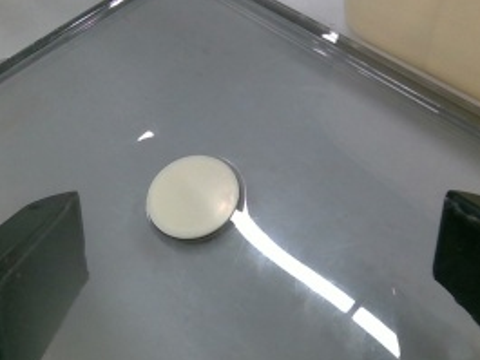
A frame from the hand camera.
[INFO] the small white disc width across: 0.035 meters
